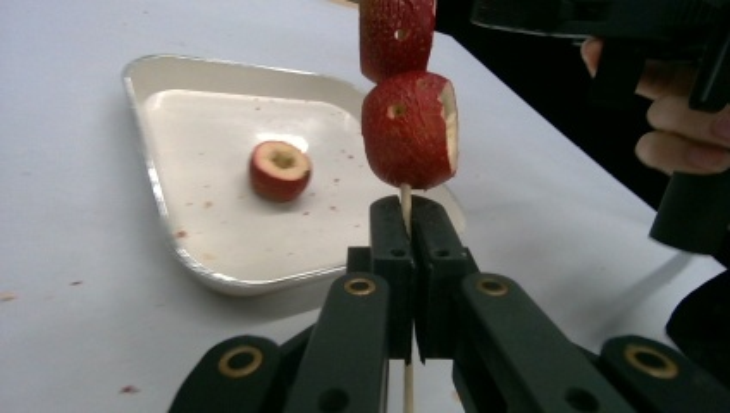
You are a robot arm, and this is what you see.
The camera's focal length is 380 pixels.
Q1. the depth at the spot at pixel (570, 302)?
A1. 22.4 centimeters

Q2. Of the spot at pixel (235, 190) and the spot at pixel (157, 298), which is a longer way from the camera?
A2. the spot at pixel (235, 190)

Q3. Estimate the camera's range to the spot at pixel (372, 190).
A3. 21.6 centimeters

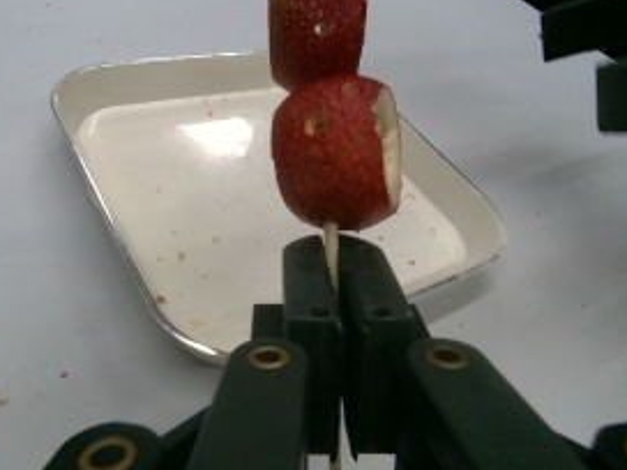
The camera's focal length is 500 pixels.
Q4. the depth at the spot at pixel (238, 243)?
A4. 18.3 centimeters

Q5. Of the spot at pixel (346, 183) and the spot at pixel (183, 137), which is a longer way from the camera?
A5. the spot at pixel (183, 137)

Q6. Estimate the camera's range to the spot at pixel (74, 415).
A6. 12.8 centimeters

